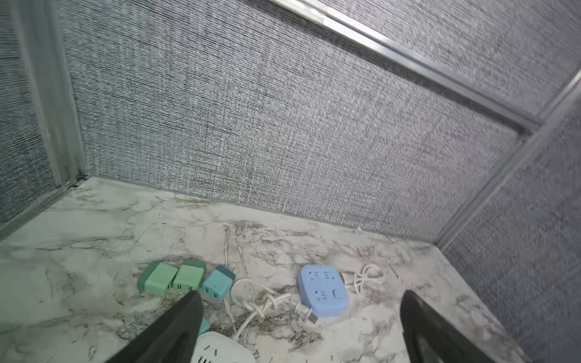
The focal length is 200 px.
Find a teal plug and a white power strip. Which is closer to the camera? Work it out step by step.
Teal plug: pixel (218, 282), depth ≈ 35.8 cm
White power strip: pixel (216, 348), depth ≈ 27.9 cm
Depths: 27.9 < 35.8
Closer: white power strip
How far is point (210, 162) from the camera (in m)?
0.544
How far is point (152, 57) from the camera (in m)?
0.416
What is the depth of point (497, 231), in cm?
65.2
